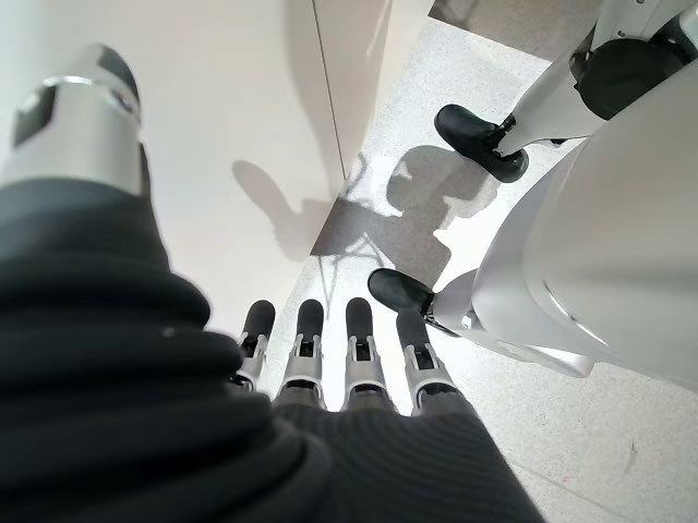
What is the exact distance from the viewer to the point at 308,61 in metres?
0.264

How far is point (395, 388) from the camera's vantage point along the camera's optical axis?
613 mm

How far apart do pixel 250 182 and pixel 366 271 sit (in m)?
0.396

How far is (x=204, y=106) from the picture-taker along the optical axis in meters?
0.178

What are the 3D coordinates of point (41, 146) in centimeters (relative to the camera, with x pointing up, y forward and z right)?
(1.5, 5.4, -4.4)

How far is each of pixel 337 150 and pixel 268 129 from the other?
0.688 ft

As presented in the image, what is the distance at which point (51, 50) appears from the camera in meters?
0.106

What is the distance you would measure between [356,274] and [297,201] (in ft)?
0.889

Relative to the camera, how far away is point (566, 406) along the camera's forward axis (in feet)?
1.930

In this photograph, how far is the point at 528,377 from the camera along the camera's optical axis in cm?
59.6

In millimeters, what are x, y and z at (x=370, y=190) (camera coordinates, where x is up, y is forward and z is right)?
(98, 635, 82)

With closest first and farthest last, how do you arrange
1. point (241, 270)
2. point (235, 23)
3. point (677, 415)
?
point (235, 23) < point (241, 270) < point (677, 415)

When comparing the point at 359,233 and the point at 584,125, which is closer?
the point at 584,125

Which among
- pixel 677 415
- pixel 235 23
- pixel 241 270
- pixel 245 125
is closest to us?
pixel 235 23

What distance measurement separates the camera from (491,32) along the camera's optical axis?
657mm

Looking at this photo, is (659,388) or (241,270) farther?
(659,388)

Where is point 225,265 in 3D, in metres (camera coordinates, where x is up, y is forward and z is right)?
(-0.019, 0.287, -0.084)

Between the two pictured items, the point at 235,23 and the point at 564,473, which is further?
the point at 564,473

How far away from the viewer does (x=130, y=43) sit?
12.7 cm

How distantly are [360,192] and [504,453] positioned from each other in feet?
1.654

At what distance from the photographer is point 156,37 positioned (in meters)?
0.136

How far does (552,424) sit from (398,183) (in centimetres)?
47.9

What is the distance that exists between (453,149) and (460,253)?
19.1cm
